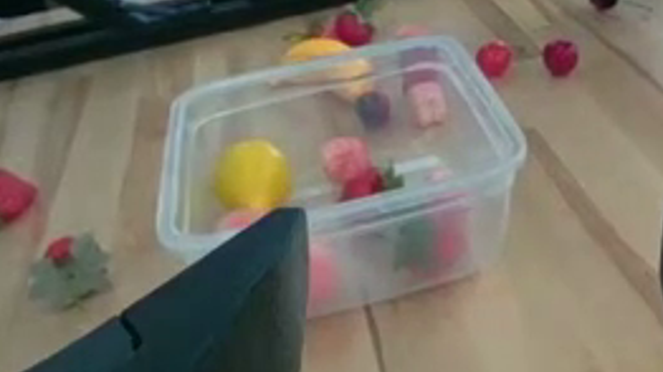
| depth margin the spot at [256, 29] over the spot at [170, 302] | 682 mm. |
| 3D dist the spot at [16, 363] to the spot at [115, 335] | 380 mm. |
| distance from camera to the spot at [461, 226] | 376 mm. |
| lens-to-spot at [158, 120] distance | 634 mm. |
| the spot at [598, 188] distance to camera | 443 mm. |
| lens-to-spot at [16, 363] distance | 424 mm. |
